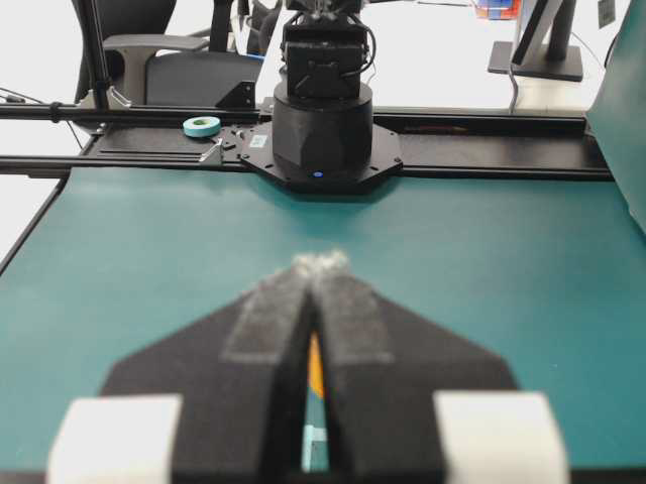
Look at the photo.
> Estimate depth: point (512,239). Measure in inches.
27.4in
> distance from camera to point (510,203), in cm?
76.8cm
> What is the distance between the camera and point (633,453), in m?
0.448m
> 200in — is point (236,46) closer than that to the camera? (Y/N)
Y
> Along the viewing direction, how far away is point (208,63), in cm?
173.0cm
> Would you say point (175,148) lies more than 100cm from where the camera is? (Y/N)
N
